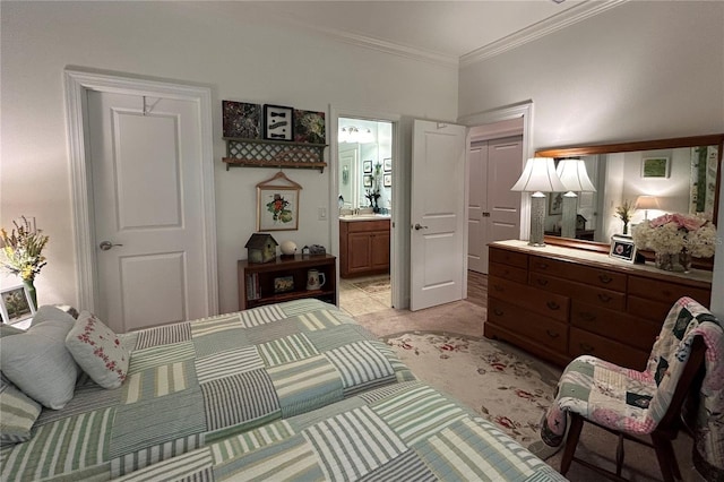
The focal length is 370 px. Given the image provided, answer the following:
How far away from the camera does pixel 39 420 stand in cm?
117

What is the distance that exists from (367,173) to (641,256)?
440 cm

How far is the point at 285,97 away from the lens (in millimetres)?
3260

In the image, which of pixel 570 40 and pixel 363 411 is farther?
pixel 570 40

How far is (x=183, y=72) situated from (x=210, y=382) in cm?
251

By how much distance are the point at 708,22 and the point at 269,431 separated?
3387 mm

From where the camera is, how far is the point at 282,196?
11.0ft

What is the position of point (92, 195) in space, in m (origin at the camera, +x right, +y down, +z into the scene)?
(-1.98, -0.34, 2.68)

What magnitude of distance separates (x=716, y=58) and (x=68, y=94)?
4.25 m

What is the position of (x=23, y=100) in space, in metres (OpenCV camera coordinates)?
(-2.23, -0.93, 2.40)

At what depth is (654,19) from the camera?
8.32 feet

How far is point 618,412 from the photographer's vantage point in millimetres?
1500

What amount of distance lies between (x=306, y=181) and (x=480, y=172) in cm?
322

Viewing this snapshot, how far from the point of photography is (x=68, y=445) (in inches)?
41.9

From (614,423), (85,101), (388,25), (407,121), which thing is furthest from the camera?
(407,121)

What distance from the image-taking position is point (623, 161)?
2.73m

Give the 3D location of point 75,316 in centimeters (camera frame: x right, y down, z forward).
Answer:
(-192, 50, 245)

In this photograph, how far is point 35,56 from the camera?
2.42m

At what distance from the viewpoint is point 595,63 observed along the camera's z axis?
114 inches

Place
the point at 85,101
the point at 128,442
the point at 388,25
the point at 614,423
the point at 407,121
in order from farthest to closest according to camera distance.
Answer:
the point at 407,121 > the point at 388,25 > the point at 85,101 > the point at 614,423 > the point at 128,442

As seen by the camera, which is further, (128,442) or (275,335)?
(275,335)

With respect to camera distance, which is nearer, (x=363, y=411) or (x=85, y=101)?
(x=363, y=411)

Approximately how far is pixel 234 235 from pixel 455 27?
270cm
